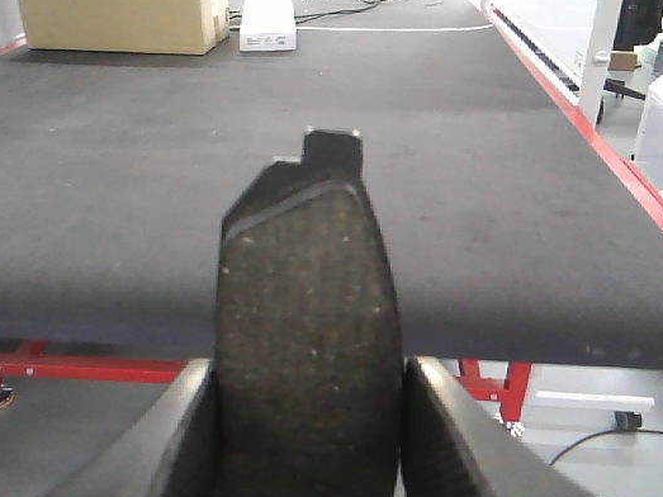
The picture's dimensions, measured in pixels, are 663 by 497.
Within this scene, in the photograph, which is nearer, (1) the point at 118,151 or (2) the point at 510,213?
(2) the point at 510,213

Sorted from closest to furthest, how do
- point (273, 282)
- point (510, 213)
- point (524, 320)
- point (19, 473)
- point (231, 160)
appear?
point (273, 282) → point (524, 320) → point (510, 213) → point (231, 160) → point (19, 473)

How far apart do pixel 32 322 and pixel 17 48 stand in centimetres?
113.7

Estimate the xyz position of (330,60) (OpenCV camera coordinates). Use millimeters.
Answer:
(-4, -429, 1428)

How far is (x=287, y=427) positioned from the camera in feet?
0.368

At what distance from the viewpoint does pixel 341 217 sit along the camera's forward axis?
4.43 inches

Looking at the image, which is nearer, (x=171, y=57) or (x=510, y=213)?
(x=510, y=213)

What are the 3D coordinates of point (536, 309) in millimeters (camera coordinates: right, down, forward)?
(206, 62, 641)

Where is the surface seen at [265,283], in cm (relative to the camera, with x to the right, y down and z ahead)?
(-1.2, 0.6, 11.3)

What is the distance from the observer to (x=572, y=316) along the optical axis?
2.120 feet

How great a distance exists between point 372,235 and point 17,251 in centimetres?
68.7

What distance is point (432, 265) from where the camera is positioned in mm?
670

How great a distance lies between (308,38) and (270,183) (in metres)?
1.591

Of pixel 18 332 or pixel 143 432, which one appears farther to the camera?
pixel 18 332

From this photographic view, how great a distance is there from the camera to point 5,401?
1.606 m

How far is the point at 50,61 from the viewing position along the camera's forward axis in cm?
142.0

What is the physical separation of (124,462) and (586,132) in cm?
105.3

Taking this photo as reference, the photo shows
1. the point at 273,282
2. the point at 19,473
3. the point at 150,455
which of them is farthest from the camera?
the point at 19,473

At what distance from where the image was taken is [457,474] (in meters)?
0.087

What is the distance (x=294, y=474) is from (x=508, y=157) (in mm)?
862

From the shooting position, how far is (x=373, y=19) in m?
1.835

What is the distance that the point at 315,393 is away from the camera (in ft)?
0.366
